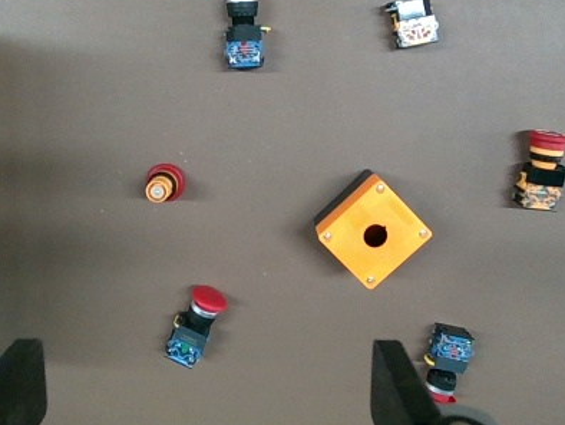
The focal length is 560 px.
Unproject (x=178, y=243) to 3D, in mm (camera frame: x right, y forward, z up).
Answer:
(-107, 569, -31)

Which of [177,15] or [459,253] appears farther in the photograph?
[459,253]

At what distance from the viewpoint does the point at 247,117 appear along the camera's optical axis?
1.770ft

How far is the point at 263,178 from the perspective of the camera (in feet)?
1.822

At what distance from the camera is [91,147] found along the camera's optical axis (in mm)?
542

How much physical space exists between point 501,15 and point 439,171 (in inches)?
6.27

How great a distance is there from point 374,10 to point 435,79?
0.290 feet

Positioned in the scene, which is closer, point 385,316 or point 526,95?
point 526,95

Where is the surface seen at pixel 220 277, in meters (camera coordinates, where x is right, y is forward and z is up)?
(-0.065, 0.580, -0.067)

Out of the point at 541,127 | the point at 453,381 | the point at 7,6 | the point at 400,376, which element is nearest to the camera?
the point at 400,376

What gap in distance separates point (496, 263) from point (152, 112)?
0.381 metres

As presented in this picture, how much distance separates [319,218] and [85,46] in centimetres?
28.2

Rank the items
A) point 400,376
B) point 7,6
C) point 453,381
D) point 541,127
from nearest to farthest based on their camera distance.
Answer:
point 400,376
point 7,6
point 541,127
point 453,381

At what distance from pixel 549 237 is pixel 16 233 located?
0.546 meters

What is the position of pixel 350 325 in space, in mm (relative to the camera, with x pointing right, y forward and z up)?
(71, 597, -117)

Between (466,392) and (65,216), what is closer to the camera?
(65,216)

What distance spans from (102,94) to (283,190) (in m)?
0.202

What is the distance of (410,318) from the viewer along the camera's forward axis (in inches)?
23.51

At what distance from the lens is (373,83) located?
0.535 meters

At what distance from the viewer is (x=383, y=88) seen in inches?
21.11

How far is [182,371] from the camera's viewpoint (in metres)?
0.606

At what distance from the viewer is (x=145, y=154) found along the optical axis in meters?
0.546

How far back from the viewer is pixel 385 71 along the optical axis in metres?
0.532
